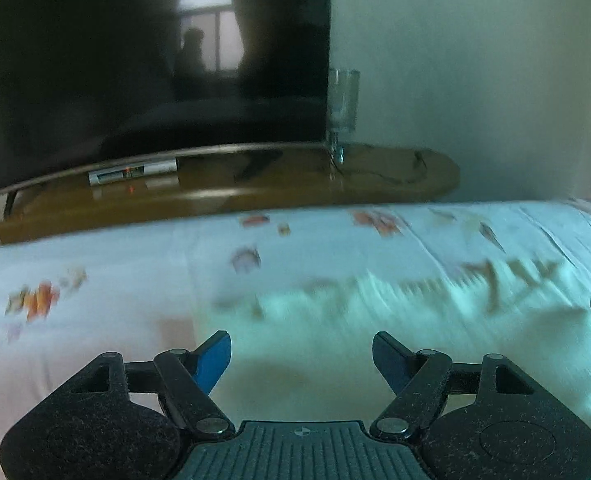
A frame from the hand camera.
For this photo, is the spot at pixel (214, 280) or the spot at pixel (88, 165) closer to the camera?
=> the spot at pixel (214, 280)
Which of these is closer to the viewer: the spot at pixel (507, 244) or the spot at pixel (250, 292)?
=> the spot at pixel (250, 292)
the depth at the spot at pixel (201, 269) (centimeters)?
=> 27.3 cm
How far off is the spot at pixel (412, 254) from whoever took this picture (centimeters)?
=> 30.3 cm
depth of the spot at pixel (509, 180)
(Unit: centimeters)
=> 115.6 cm
